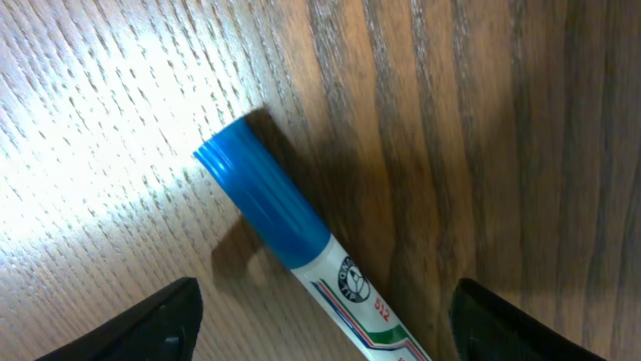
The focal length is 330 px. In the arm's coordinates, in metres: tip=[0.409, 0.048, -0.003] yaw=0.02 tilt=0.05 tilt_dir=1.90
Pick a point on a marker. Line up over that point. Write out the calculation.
Marker: at (232, 154)
Spot straight below the gripper: (319, 296)
Gap right in the image ≈ -0.021 m
Gap up in the image ≈ 0.044 m
Image right, in the arm's axes = (cos(yaw), sin(yaw)) = (cos(0.02), sin(0.02)) = (1.000, 0.020)
Image up, in the arm's axes = (-sin(yaw), cos(yaw)) = (-0.020, 1.000)
Move = gap right × image right + gap up × image up = -0.021 × (1.000, 0.020) + 0.044 × (-0.020, 1.000) = (-0.022, 0.044) m
Target = tip + move = (0.409, 0.048) + (-0.022, 0.044) = (0.387, 0.092) m
Distance to move = √((-0.022)² + 0.044²) = 0.049 m
Already lined up (within 0.02 m)? 0.049 ≥ 0.02, so no
